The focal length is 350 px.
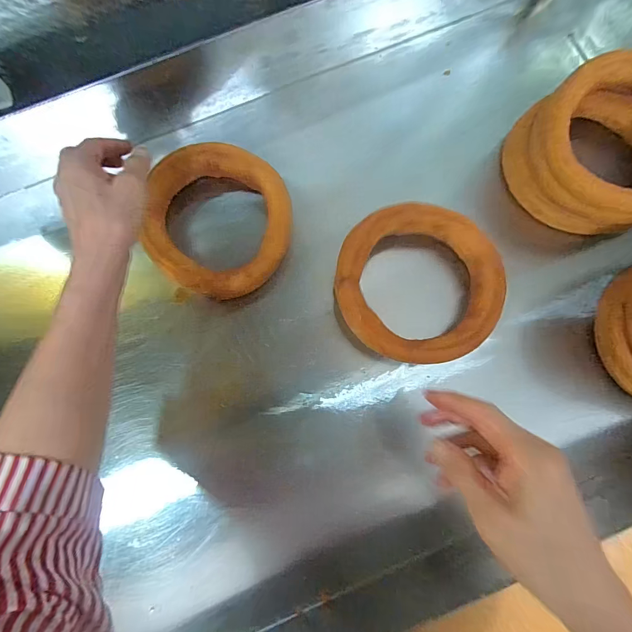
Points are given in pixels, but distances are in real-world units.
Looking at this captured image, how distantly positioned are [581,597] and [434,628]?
396 mm

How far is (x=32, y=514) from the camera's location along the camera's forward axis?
219 mm

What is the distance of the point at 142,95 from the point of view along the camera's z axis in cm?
43.7

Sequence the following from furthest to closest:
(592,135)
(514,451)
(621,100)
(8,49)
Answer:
(592,135), (621,100), (8,49), (514,451)

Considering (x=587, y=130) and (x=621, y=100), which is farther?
(x=587, y=130)

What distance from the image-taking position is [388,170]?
0.712 meters

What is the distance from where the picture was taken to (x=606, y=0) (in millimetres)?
442

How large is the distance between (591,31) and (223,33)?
0.484 metres

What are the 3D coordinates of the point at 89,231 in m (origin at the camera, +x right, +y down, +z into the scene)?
(-0.178, -0.066, 0.275)

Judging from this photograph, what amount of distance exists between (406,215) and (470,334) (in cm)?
15.0

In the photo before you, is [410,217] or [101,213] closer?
[101,213]

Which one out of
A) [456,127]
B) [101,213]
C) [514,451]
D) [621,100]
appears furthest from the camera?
[456,127]

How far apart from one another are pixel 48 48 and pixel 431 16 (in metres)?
0.468

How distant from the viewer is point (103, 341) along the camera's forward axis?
27.1 centimetres

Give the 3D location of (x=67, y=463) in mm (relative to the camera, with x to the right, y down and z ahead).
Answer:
(-171, 102, 241)

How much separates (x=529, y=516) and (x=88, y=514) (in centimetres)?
29.4

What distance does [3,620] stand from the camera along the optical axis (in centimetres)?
18.1

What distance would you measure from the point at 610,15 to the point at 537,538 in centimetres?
61.3

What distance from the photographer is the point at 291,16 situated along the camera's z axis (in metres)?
0.400

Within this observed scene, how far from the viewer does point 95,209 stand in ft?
0.908

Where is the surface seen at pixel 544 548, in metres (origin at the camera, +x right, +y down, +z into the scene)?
(0.130, 0.132, 0.199)

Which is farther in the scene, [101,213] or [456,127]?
[456,127]

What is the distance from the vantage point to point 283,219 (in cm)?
41.7
